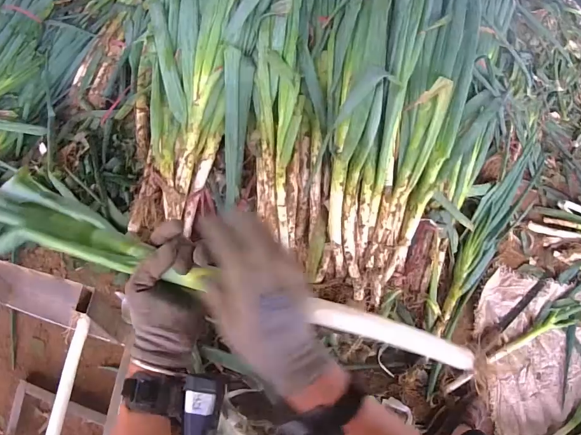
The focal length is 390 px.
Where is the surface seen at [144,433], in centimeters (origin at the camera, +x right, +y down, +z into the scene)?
(-13.0, 18.8, 28.8)

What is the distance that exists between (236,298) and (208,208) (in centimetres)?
62.5

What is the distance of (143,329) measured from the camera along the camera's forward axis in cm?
34.3

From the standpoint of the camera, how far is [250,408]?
2.429 ft

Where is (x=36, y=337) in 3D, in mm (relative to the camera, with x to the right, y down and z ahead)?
(-606, 271, 751)

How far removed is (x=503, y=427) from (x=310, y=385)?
0.843 metres

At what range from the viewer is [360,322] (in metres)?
0.377

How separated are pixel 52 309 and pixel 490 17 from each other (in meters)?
1.400

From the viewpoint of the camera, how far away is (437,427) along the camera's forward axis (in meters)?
0.796

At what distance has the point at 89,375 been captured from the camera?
760 mm

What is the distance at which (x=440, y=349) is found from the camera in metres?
0.380

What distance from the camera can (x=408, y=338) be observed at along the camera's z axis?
1.250 feet

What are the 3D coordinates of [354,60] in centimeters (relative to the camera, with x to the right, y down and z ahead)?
(12.6, -31.3, 72.5)

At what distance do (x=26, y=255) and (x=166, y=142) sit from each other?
1.573 feet

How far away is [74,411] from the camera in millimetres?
686

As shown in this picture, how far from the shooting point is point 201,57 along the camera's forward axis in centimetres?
80.2

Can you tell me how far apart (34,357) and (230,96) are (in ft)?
2.457
